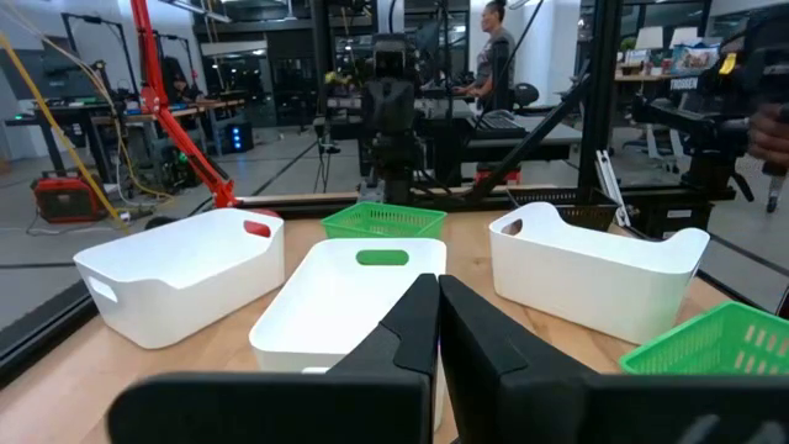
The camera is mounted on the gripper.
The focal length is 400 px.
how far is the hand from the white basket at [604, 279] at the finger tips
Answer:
It measures 0.315 m.
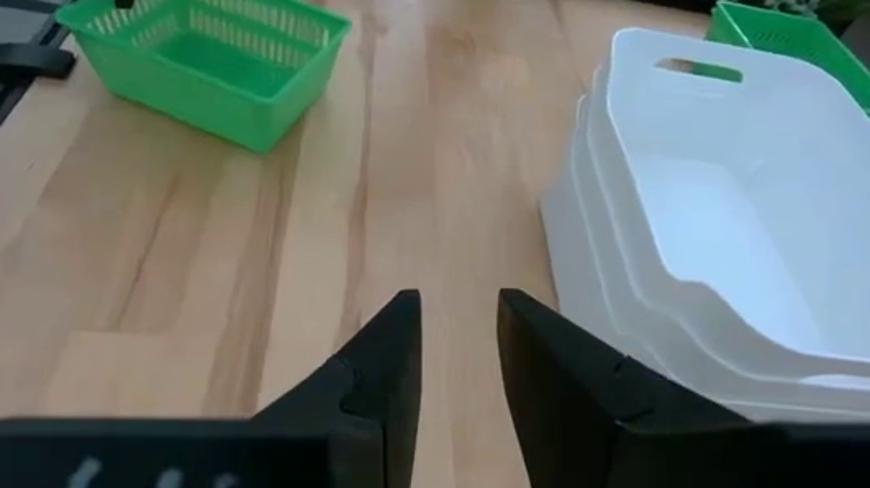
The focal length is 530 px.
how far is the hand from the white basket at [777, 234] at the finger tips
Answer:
It measures 0.293 m.
